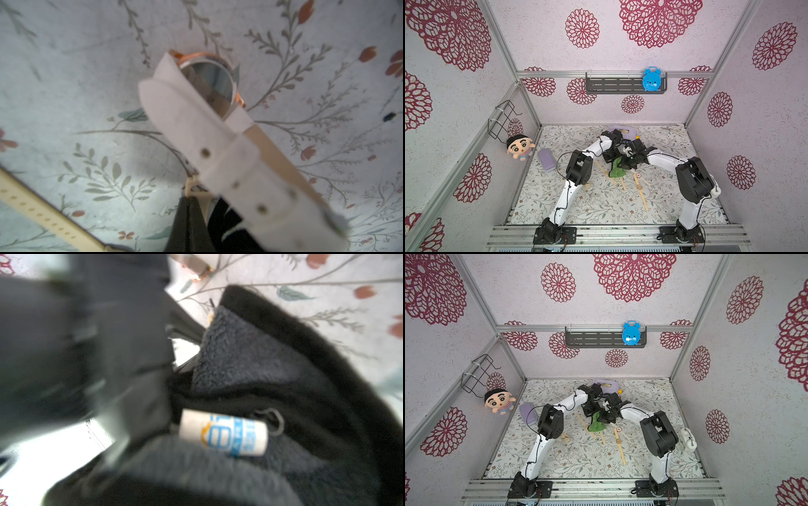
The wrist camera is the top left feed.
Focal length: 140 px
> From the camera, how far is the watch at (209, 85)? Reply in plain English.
62 mm or so.
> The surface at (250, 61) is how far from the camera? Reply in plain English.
Roughly 63 mm from the viewpoint.
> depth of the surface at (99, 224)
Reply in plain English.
Approximately 98 mm.
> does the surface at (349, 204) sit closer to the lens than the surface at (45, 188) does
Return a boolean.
False
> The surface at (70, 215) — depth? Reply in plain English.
The depth is 91 mm.
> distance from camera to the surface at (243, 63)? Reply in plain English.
Depth: 63 mm.
